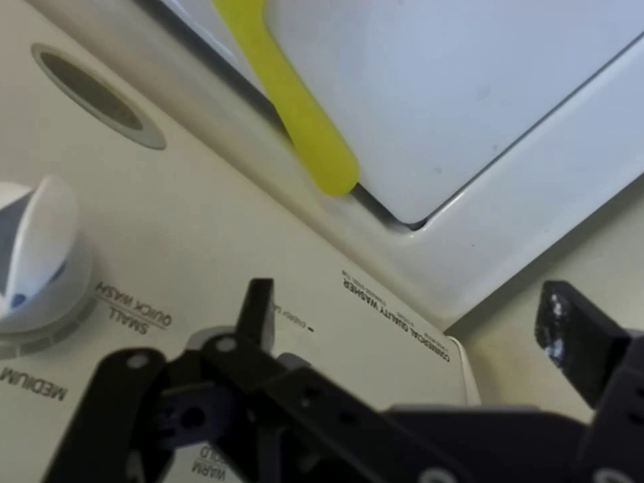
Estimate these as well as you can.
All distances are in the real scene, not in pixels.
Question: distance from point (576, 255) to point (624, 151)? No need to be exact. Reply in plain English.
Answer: Just about 0.10 m.

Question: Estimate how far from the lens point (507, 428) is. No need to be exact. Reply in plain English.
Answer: The depth is 0.09 m.

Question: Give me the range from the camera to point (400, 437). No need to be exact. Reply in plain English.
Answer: The depth is 0.08 m.

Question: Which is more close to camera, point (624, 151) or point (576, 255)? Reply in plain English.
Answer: Closer: point (624, 151)

